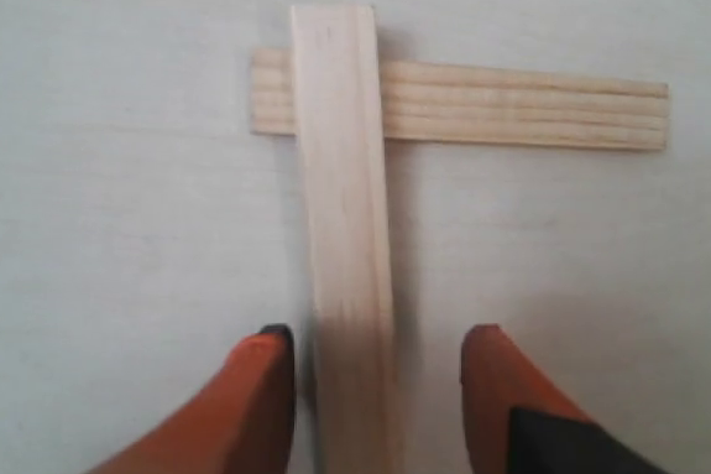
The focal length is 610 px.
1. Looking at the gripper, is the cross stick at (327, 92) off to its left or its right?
left
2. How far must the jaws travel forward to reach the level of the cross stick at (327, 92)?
2.5 centimeters in the pointing direction.
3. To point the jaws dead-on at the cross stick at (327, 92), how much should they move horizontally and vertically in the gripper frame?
It's 1.2 centimeters to the left and 5.0 centimeters up.
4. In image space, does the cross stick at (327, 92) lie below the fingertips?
No.
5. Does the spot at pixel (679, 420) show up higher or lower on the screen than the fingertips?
In the picture, the spot at pixel (679, 420) appears lower than the fingertips.
